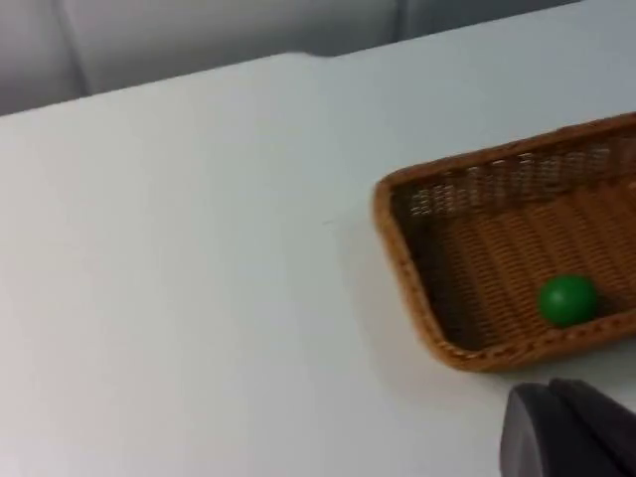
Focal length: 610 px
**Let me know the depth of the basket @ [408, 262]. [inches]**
Its depth is about 19.3 in.

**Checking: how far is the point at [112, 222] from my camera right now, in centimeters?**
Estimated at 61.0 cm.

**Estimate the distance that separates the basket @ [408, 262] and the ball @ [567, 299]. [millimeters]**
Roughly 125 mm.

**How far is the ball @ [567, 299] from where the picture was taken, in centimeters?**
The depth is 47.7 cm.

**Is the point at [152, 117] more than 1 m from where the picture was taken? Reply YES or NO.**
NO

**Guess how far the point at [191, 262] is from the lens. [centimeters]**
Approximately 57.1 cm.

